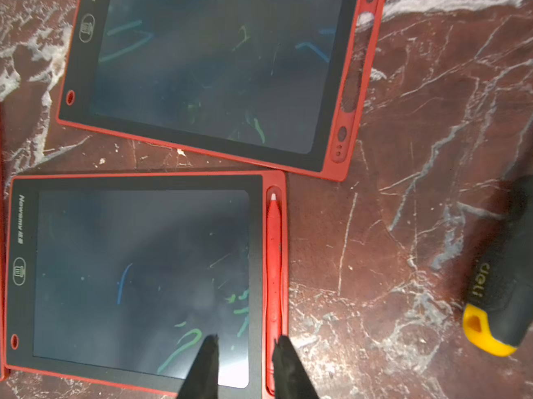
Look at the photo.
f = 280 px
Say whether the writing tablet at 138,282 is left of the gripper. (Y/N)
Y
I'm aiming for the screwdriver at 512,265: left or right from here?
Right
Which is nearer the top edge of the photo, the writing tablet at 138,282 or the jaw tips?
The writing tablet at 138,282
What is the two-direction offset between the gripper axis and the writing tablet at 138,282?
0.077 meters to the left, then 0.055 meters down
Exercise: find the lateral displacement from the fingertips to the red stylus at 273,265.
0.018 meters to the right
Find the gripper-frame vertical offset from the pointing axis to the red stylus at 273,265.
0.032 meters down
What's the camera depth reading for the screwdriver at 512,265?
0.135 meters
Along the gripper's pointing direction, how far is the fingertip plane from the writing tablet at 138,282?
0.088 meters
